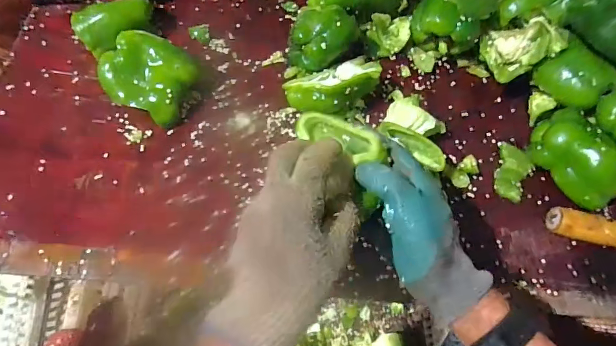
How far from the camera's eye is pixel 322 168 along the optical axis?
0.286 meters

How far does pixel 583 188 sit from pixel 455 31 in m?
0.229

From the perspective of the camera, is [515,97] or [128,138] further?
[515,97]

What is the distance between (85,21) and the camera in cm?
48.4

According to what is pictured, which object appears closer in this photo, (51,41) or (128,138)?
(128,138)

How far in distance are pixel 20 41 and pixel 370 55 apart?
465mm

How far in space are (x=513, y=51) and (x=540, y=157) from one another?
13.1 cm

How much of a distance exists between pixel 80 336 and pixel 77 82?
303mm

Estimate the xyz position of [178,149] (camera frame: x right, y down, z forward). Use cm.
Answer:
(-15.3, -2.8, 46.5)

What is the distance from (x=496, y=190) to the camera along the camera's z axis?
0.468 meters

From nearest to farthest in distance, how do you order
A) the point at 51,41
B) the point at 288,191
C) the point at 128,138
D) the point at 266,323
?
the point at 266,323
the point at 288,191
the point at 128,138
the point at 51,41

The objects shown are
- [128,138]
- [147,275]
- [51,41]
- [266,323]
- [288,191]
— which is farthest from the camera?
[51,41]

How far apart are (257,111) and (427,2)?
0.257 meters

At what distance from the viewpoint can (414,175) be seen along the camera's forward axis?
1.074 feet

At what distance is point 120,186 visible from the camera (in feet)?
1.449

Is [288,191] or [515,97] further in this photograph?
[515,97]

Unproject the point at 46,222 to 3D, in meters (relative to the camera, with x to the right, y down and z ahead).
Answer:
(-0.277, 0.052, 0.415)

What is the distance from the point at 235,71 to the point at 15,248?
12.45 inches

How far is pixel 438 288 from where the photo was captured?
0.294 metres

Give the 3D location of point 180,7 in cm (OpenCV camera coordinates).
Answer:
(-18.0, -23.3, 55.4)

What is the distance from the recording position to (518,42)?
0.473m

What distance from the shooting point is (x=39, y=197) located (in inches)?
16.79

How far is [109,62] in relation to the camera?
0.463m
